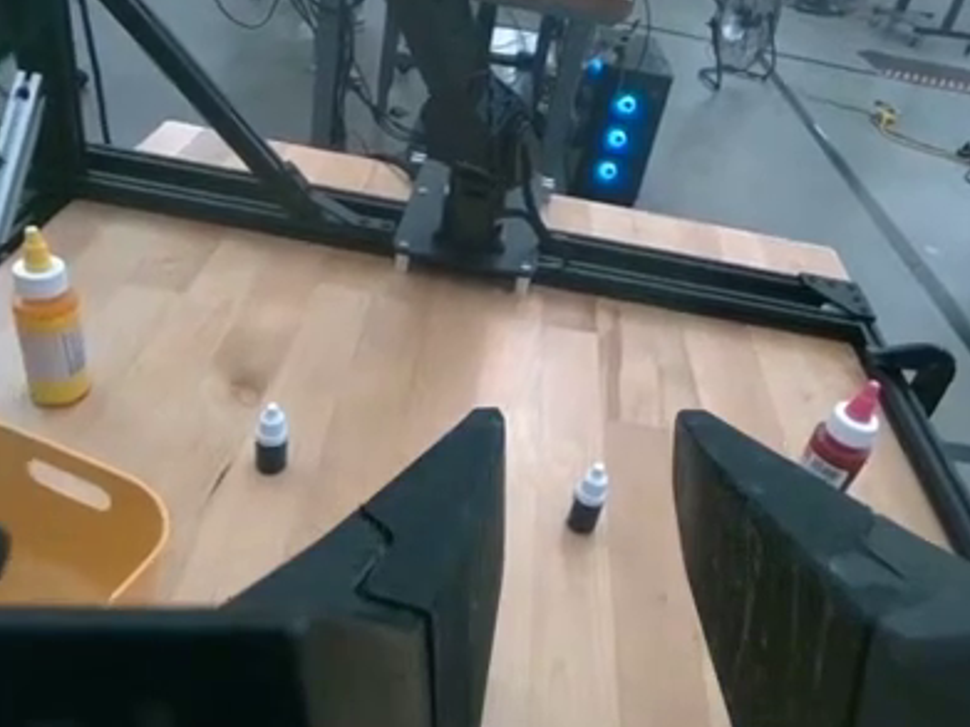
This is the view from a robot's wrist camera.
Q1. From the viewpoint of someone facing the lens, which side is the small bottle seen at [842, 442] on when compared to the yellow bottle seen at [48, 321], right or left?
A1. left

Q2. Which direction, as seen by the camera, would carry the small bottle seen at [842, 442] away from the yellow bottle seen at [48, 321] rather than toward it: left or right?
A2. right

